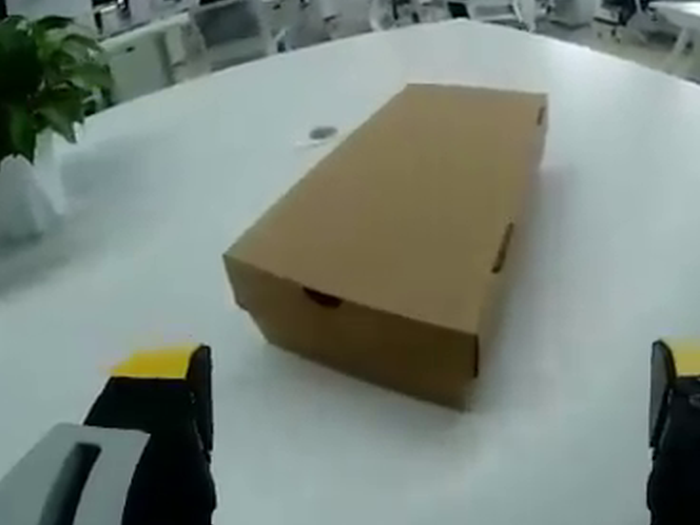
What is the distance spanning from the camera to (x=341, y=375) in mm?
272

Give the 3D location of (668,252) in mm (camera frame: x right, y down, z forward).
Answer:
(277, 6, 277)

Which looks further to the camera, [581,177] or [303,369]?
[581,177]

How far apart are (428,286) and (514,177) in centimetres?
10.9

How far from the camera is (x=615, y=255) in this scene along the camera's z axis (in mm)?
292

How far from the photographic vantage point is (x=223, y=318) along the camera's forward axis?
0.326 m

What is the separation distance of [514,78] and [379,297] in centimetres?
60.1

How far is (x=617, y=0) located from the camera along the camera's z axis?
2.983 meters

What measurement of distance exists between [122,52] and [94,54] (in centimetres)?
261.7

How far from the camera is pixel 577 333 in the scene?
0.252m

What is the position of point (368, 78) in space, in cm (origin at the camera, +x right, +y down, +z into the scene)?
(2.7, -34.0, 70.0)

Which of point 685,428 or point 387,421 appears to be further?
point 387,421

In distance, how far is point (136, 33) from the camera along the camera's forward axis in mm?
2476

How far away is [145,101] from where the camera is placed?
85.9cm

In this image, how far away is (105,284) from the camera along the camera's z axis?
37.8 centimetres

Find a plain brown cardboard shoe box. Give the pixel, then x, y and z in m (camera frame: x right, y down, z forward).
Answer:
(394,233), at (0.026, -0.017, 0.231)

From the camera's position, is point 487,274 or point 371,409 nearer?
point 487,274

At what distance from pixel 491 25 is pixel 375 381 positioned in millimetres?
1087
